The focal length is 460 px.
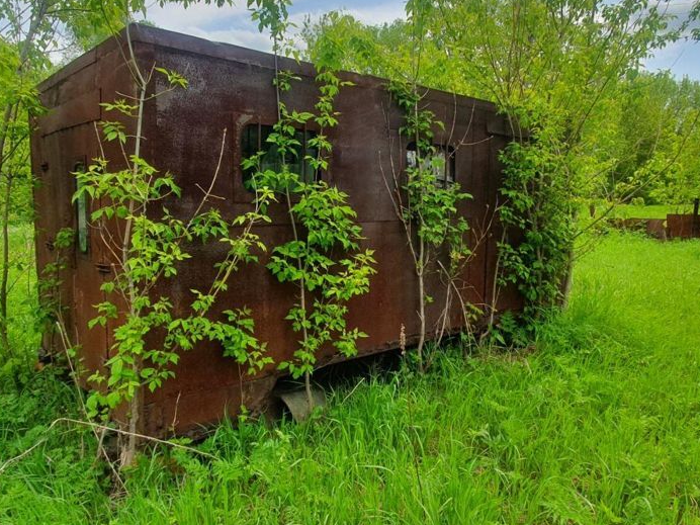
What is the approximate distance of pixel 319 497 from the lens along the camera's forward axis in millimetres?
2477

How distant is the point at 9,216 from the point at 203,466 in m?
2.96

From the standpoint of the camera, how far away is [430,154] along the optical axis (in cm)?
427

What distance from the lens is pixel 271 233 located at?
132 inches

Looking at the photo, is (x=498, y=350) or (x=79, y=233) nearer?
(x=79, y=233)

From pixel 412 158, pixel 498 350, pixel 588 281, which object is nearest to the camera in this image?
pixel 412 158

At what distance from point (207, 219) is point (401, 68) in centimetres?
223

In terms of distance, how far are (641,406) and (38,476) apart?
4.31 metres

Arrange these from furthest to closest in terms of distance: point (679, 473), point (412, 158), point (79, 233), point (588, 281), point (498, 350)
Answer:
point (588, 281), point (498, 350), point (412, 158), point (79, 233), point (679, 473)

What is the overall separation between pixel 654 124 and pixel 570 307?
14118 mm

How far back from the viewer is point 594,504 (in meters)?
2.60

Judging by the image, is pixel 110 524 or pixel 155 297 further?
pixel 155 297

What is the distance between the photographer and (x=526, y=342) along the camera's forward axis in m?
5.18

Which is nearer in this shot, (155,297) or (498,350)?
(155,297)

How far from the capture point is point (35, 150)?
416cm

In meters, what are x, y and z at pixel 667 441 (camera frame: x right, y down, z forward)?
(2.19, 1.24, 3.08)

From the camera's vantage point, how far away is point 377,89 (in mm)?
3898

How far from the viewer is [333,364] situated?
4.05 metres

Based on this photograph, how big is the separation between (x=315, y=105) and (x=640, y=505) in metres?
3.30

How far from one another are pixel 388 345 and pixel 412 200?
1.29 m

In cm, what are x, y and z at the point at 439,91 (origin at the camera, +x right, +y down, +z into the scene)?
(84, -158, 429)

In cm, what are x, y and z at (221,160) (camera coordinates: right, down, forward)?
(-83, -66, 306)

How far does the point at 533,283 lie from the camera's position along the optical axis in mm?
5304
